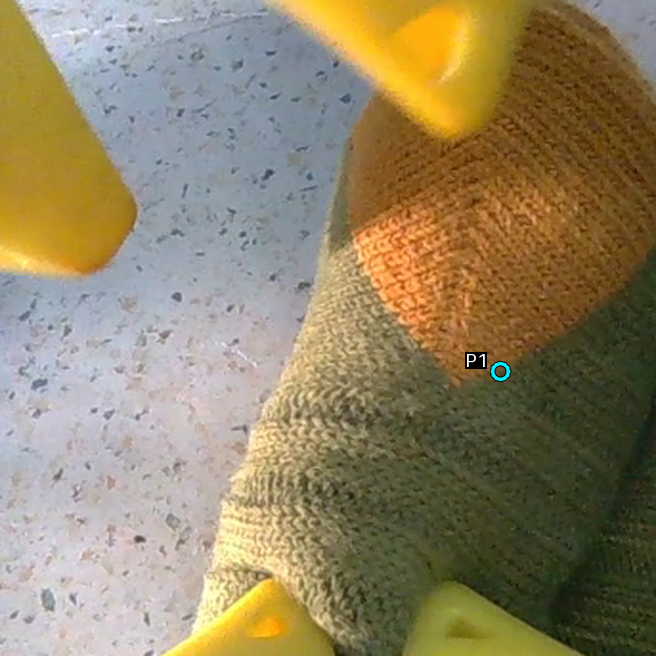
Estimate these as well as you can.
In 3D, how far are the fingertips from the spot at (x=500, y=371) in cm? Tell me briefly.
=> That's about 3.6 centimeters.
